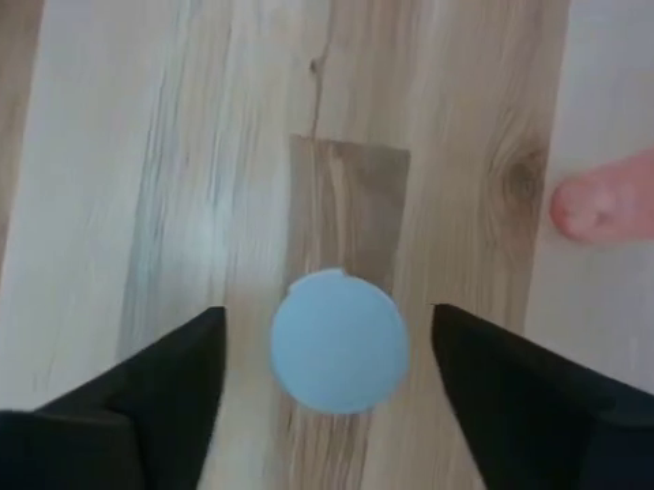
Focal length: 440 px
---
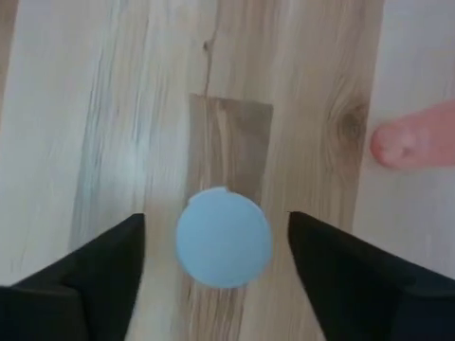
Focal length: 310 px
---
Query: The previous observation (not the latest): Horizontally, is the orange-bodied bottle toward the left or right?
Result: Right.
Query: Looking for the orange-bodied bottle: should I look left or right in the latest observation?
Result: Right.
